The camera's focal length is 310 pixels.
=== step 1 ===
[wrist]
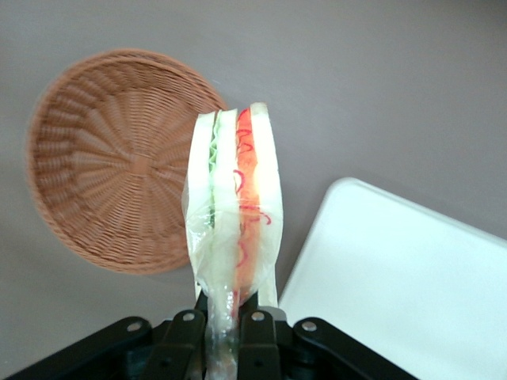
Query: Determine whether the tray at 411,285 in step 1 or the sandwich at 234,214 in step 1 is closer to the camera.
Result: The sandwich is closer.
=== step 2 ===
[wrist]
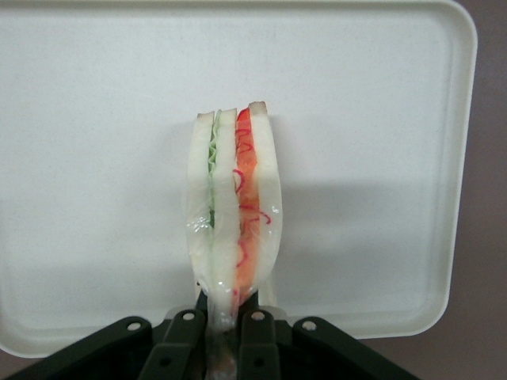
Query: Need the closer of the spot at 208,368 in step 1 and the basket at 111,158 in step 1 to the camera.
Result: The nearer one is the spot at 208,368 in step 1.
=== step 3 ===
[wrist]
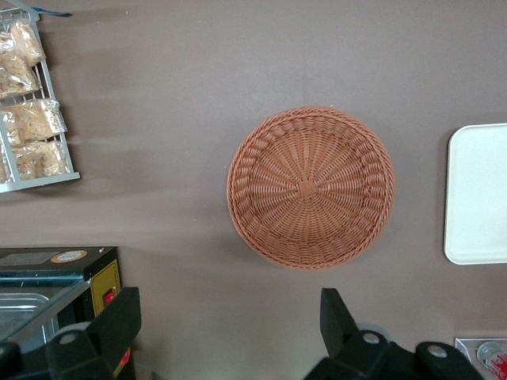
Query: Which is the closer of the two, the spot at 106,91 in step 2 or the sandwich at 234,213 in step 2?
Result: the sandwich at 234,213 in step 2
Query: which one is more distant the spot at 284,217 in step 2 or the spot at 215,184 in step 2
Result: It's the spot at 284,217 in step 2.
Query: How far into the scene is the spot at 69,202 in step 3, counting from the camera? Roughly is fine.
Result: About 63 cm from the camera.
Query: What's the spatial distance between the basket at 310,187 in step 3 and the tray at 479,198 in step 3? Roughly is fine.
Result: Approximately 32 cm.
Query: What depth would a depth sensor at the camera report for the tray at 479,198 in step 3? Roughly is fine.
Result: Looks like 58 cm.
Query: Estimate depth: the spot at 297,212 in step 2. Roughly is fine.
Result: 25 cm or so.
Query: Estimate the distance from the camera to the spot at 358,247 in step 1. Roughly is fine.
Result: Approximately 45 cm.
